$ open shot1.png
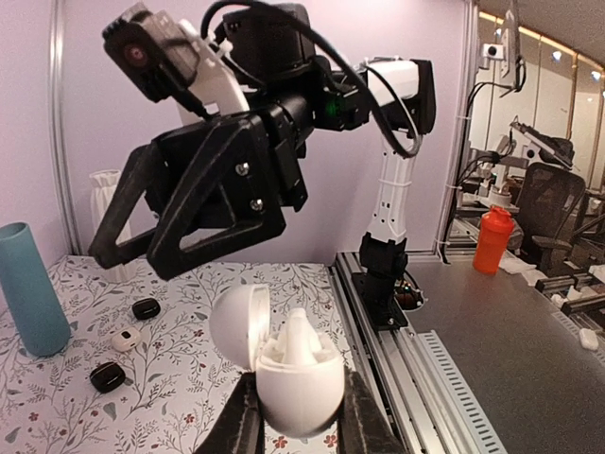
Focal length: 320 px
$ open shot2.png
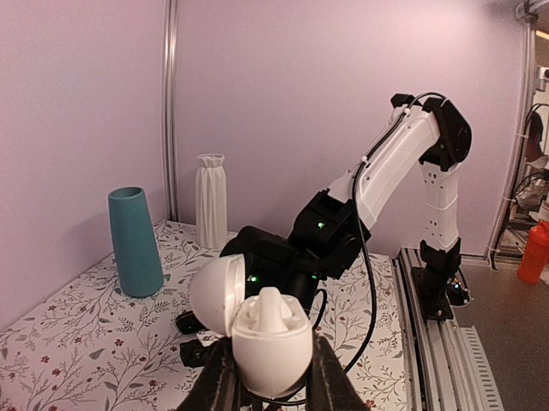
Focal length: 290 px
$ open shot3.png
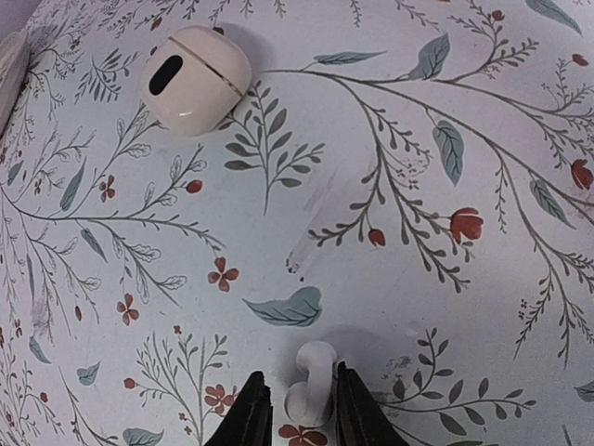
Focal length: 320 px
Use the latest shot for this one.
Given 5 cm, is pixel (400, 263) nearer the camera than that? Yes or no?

no

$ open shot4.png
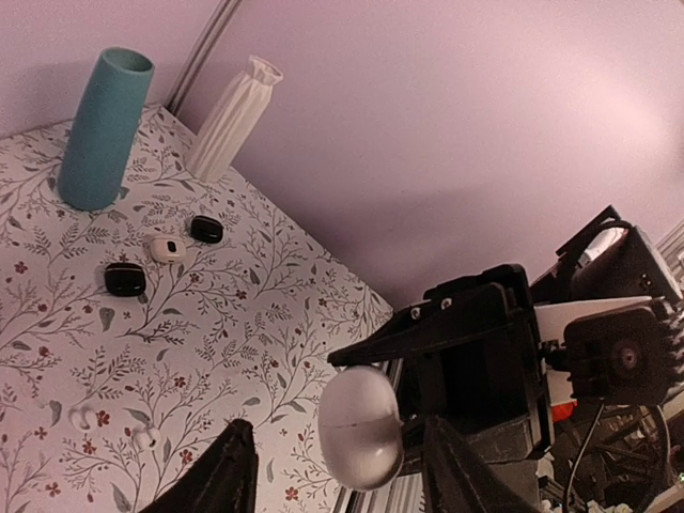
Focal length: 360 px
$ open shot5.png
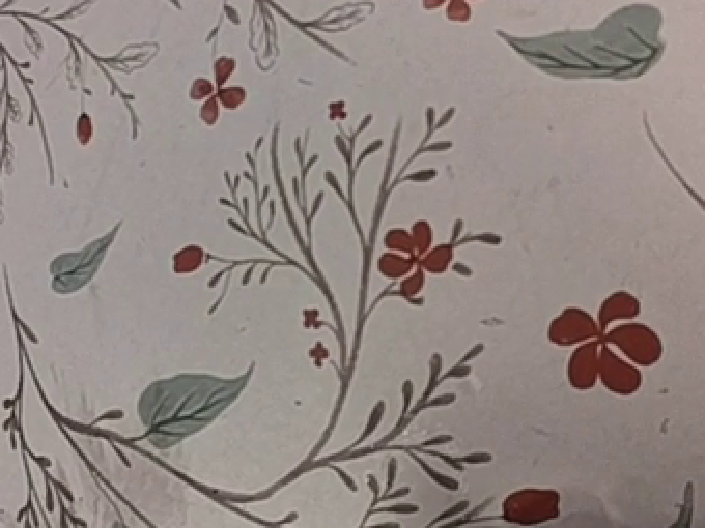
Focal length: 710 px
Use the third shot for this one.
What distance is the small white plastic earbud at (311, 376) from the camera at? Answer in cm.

Approximately 8.9 cm.

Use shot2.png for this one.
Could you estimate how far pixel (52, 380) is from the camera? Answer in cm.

Estimated at 30.5 cm.

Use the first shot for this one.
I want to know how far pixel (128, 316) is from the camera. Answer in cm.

It's roughly 53.4 cm from the lens.

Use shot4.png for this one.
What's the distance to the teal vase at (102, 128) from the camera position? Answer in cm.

Around 35.0 cm.

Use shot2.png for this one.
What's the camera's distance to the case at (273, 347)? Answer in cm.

Its depth is about 7.1 cm.

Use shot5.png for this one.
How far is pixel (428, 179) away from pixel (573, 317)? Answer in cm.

Roughly 3.5 cm in a straight line.

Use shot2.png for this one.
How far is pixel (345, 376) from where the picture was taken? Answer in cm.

Roughly 6.7 cm from the viewpoint.

